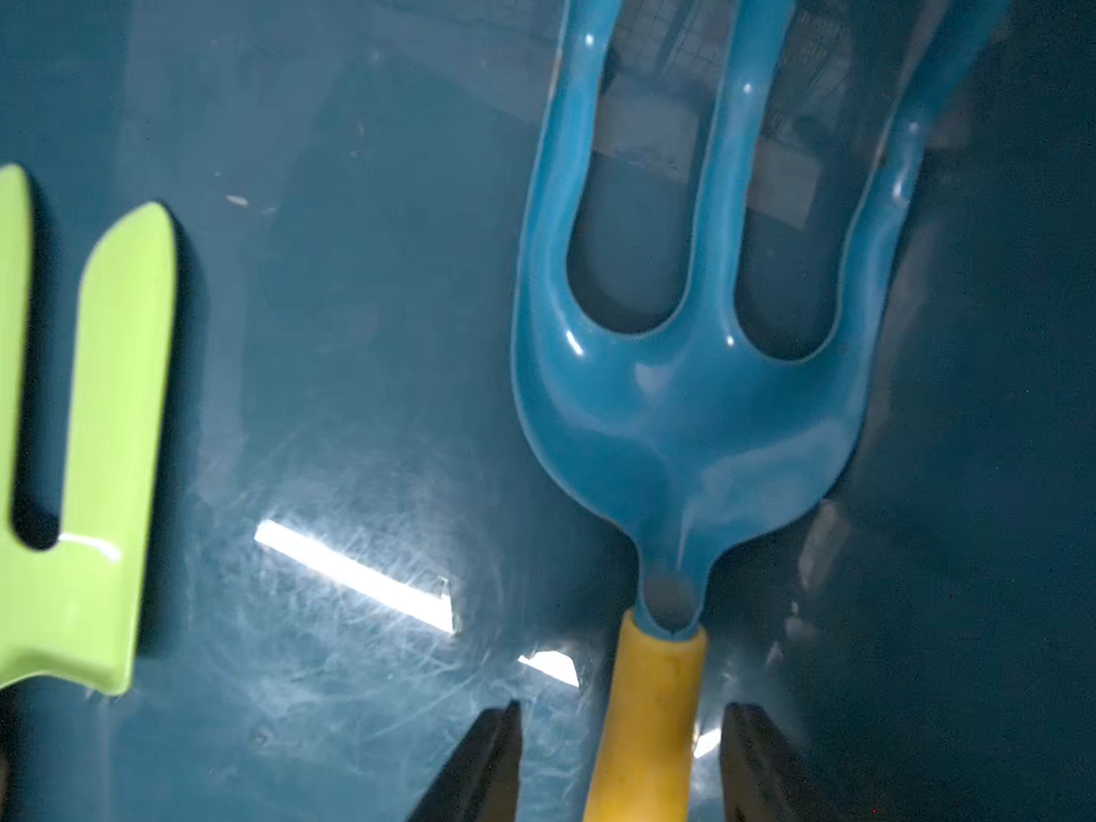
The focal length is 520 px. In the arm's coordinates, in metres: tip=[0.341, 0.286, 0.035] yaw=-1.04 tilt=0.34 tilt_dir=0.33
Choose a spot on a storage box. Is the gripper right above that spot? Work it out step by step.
Storage box: at (341, 309)
Spot straight below the gripper: (609, 742)
Gap right in the image ≈ -0.051 m
Gap up in the image ≈ 0.074 m
Image right, in the arm's axes = (cos(yaw), sin(yaw)) = (cos(-1.04), sin(-1.04)) = (0.506, -0.862)
Image up, in the arm's axes = (-sin(yaw), cos(yaw)) = (0.862, 0.506)
Move = gap right * image right + gap up * image up = -0.051 * (0.506, -0.862) + 0.074 * (0.862, 0.506) = (0.038, 0.081) m
Target = tip + move = (0.341, 0.286) + (0.038, 0.081) = (0.379, 0.367) m
Distance to move = sqrt(0.038^2 + 0.081^2) = 0.089 m
Lined up (within 0.02 m)? 0.089 >= 0.02, so no
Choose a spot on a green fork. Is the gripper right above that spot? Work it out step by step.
Green fork: at (5, 436)
Spot straight below the gripper: (609, 742)
Gap right in the image ≈ -0.109 m
Gap up in the image ≈ 0.051 m
Image right, in the arm's axes = (cos(yaw), sin(yaw)) = (cos(-1.04), sin(-1.04)) = (0.506, -0.862)
Image up, in the arm's axes = (-sin(yaw), cos(yaw)) = (0.862, 0.506)
Move = gap right * image right + gap up * image up = -0.109 * (0.506, -0.862) + 0.051 * (0.862, 0.506) = (-0.011, 0.120) m
Target = tip + move = (0.341, 0.286) + (-0.011, 0.120) = (0.330, 0.406) m
Distance to move = sqrt((-0.011)^2 + 0.120^2) = 0.121 m
Lined up (within 0.02 m)? 0.121 >= 0.02, so no
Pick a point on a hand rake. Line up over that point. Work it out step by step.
Hand rake: at (689, 418)
Spot straight below the gripper: (609, 742)
Gap right in the image ≈ 0.016 m
Gap up in the image ≈ 0.055 m
Image right, in the arm's axes = (cos(yaw), sin(yaw)) = (cos(-1.04), sin(-1.04)) = (0.506, -0.862)
Image up, in the arm's axes = (-sin(yaw), cos(yaw)) = (0.862, 0.506)
Move = gap right * image right + gap up * image up = 0.016 * (0.506, -0.862) + 0.055 * (0.862, 0.506) = (0.056, 0.014) m
Target = tip + move = (0.341, 0.286) + (0.056, 0.014) = (0.397, 0.300) m
Distance to move = sqrt(0.056^2 + 0.014^2) = 0.058 m
Lined up to begin with (within 0.02 m)? 0.058 >= 0.02, so no
